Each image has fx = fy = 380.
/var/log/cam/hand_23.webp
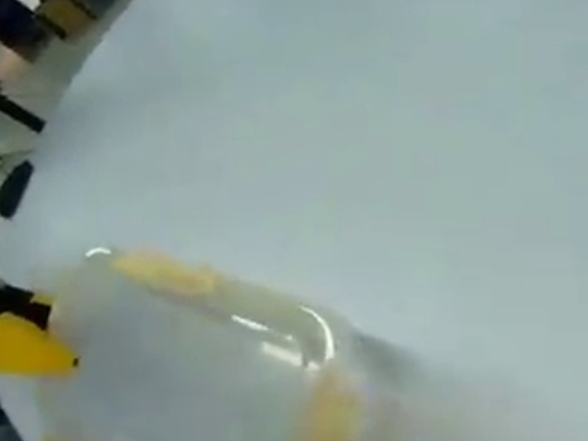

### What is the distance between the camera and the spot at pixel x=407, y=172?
21.7 cm.

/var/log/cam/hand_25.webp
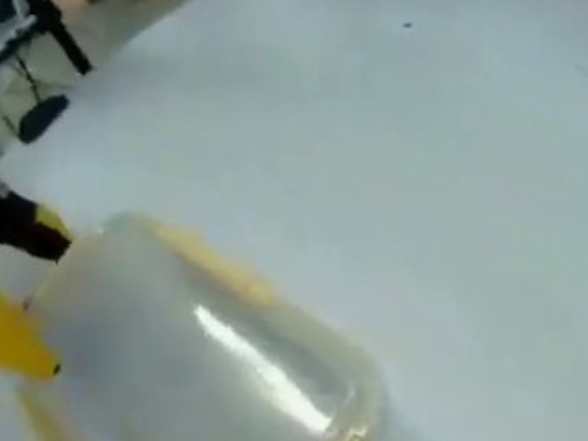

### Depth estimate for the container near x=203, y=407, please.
19.2 cm.

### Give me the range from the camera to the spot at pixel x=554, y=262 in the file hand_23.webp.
15.9 cm.

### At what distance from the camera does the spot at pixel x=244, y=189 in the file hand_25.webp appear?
28.8 cm.

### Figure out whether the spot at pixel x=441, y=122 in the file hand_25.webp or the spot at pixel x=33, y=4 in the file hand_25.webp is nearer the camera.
The spot at pixel x=441, y=122 in the file hand_25.webp.

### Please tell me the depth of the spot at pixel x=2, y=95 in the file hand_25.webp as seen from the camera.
77.0 cm.

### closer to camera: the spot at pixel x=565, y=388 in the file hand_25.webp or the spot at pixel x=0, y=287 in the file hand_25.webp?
The spot at pixel x=565, y=388 in the file hand_25.webp.

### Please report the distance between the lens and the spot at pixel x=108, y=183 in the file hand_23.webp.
36.2 cm.

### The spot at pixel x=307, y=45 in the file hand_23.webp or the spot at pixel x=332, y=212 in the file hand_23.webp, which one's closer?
The spot at pixel x=332, y=212 in the file hand_23.webp.

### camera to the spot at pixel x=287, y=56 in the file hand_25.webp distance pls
41.1 cm.

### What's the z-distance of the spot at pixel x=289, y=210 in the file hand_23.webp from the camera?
24.1 cm.

